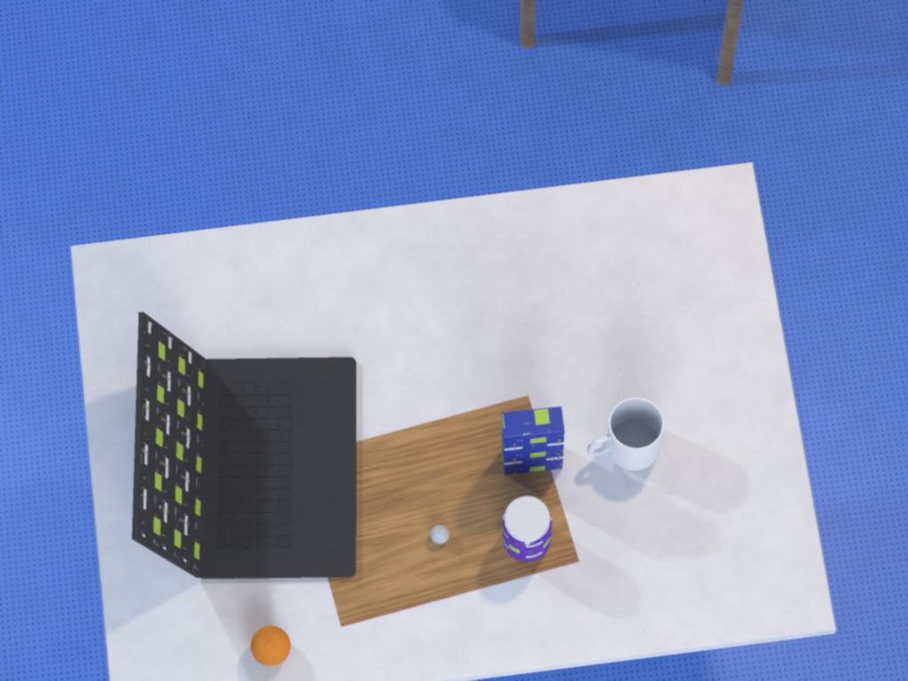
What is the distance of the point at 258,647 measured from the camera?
4489 millimetres

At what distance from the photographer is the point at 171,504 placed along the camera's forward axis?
4.505 meters

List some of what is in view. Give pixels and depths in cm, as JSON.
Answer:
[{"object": "jar", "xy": [527, 528], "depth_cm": 448.4}, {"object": "box", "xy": [532, 440], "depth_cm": 449.2}]

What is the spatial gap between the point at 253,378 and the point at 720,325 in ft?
2.405

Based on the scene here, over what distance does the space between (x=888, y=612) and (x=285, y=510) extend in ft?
4.214

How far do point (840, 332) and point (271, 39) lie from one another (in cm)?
121.7

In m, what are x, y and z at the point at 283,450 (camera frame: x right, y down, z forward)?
(-0.262, 0.170, 4.638)

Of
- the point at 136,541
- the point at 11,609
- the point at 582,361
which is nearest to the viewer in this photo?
the point at 136,541

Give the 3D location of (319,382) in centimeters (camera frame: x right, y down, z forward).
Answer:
(-20.8, 6.5, 467.8)

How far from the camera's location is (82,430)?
548.8 cm

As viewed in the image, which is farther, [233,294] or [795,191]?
[795,191]

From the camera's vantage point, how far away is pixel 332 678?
4.522 meters

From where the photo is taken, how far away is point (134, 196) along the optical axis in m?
5.652

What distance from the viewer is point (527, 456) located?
4.558 metres

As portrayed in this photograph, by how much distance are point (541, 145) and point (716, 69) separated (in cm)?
36.8

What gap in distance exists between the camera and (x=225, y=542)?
458.7cm

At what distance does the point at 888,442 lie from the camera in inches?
214.81

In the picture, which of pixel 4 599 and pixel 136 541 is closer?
pixel 136 541
